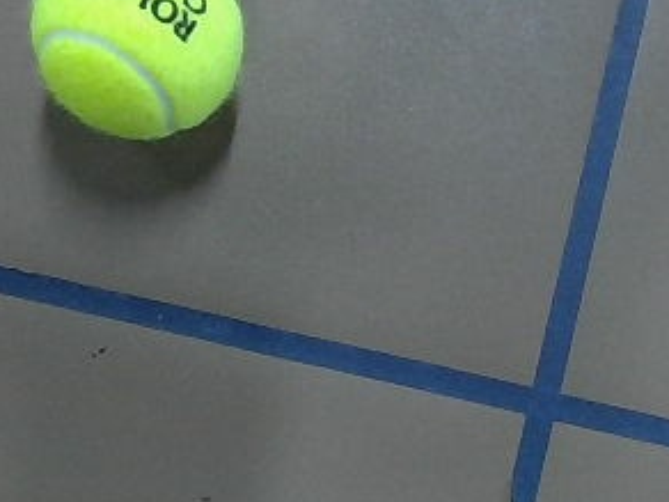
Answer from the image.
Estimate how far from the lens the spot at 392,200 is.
I'd say 38.4cm.
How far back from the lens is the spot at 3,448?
About 37.5cm from the camera.
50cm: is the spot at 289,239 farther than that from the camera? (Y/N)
N
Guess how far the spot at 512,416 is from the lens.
37.5cm.
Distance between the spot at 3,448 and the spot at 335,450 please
Roughly 11.8cm.
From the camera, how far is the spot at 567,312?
Approximately 37.9cm.
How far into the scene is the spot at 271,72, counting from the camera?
The spot at 271,72 sits about 39.1cm away.
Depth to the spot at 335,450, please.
The spot at 335,450 sits about 37.4cm away.
